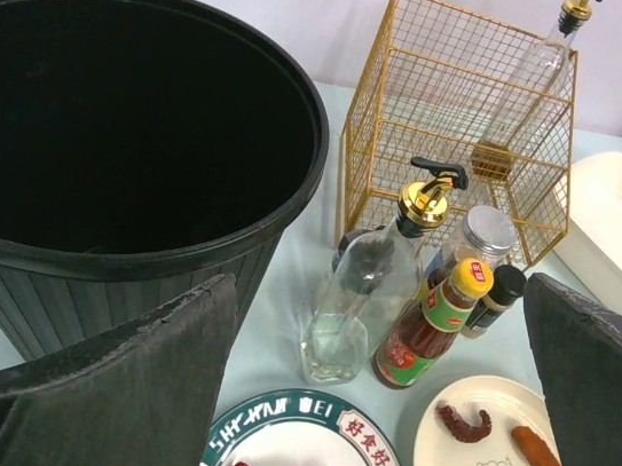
If the black-lidded jar slid sideways at a constant speed, which way, left or right, would get it out of the photo later?
Answer:
Left
If the items were listed from top to bottom as they appear in the image, would the gold pourer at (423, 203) come before the bottle at (430, 323)?
Answer:
Yes
After mirroring the image top-to-bottom, on which side of the gripper, left or right, would the black-lidded jar sit?
Answer:
Right
If a printed copy of the photo were rotated by 180 degrees once, where would the bottle at (430, 323) be, left or right?
Answer:
Left
